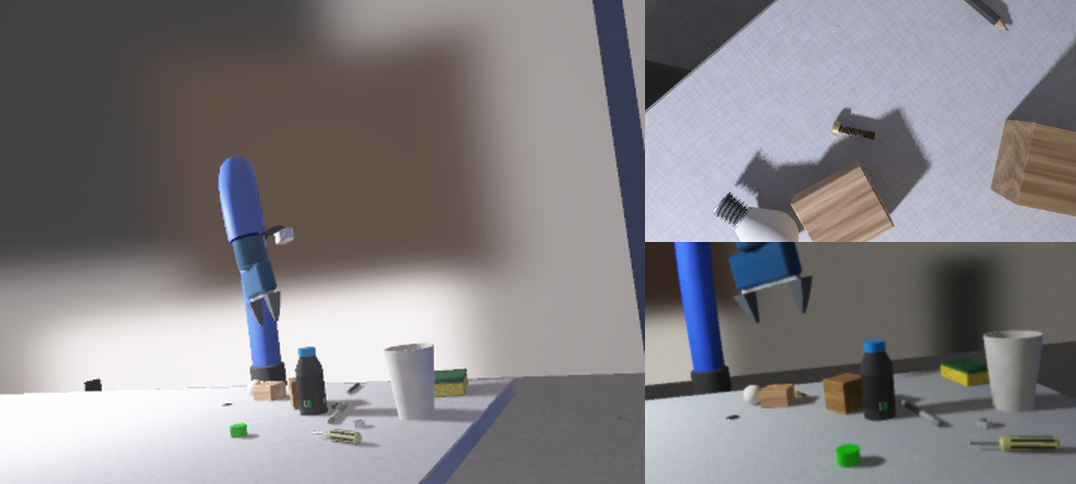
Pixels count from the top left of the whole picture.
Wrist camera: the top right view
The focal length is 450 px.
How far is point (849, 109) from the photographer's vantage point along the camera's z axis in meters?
0.299

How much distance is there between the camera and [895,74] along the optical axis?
29.9cm

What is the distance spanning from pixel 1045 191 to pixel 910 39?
0.128 meters

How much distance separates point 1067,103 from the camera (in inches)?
11.97

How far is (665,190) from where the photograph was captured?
0.297 m

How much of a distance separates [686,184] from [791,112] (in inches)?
3.18

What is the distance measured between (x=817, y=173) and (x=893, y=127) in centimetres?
5.9

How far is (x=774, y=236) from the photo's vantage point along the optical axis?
26.9 centimetres

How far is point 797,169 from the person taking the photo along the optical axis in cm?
30.0

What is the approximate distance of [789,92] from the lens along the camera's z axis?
0.298m

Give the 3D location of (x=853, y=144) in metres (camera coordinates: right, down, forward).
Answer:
(-0.004, 0.015, 0.300)

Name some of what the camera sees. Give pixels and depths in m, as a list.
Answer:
- bolt (851, 131): 0.293 m
- bulb (760, 231): 0.269 m
- block (842, 212): 0.272 m

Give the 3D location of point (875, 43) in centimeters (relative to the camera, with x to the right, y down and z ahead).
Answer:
(1.0, -5.1, 29.8)

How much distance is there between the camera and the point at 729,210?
277 millimetres
